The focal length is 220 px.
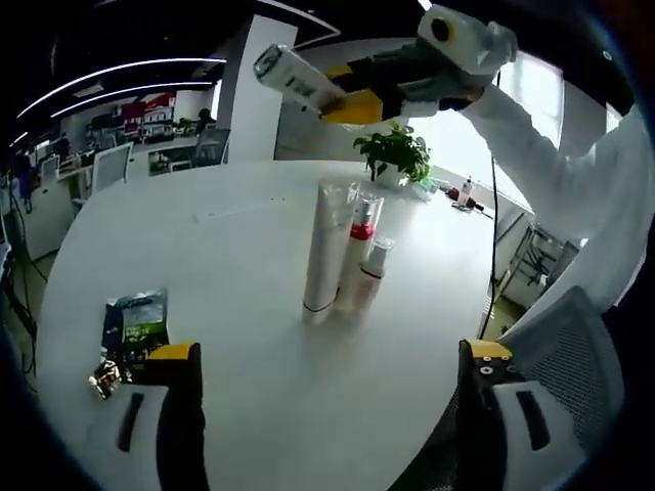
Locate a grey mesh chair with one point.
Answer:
(562, 373)

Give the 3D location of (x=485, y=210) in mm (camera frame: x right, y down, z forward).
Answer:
(1123, -261, 1268)

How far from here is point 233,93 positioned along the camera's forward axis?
6.763 feet

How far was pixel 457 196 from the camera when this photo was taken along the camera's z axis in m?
1.225

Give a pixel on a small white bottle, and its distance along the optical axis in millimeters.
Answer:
[377,260], 250 millimeters

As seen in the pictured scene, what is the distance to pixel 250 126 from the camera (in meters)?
2.460

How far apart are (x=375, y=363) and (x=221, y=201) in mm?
558

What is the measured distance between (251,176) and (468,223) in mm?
962

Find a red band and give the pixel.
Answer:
[362,231]

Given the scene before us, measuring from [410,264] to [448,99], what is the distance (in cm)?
36.0

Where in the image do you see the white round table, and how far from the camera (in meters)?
(235, 225), 0.449 meters

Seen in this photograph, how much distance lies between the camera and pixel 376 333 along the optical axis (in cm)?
27.3

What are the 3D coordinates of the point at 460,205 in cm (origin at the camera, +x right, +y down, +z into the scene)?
(75.6, -24.1, 109.5)

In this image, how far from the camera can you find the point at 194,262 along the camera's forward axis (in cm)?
32.1

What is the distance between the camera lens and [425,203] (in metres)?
0.939

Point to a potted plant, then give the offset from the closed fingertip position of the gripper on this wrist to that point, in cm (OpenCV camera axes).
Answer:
(395,154), offset (30.4, -47.9, 79.9)

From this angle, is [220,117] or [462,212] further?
[220,117]

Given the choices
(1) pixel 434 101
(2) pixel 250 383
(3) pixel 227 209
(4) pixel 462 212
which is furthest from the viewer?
(4) pixel 462 212

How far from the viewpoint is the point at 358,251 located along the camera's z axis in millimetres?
250

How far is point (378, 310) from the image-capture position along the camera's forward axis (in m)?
0.312

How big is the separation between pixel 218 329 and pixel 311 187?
0.649m

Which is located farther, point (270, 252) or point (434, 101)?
point (270, 252)

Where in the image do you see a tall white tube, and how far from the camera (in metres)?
[328,252], 0.209 metres
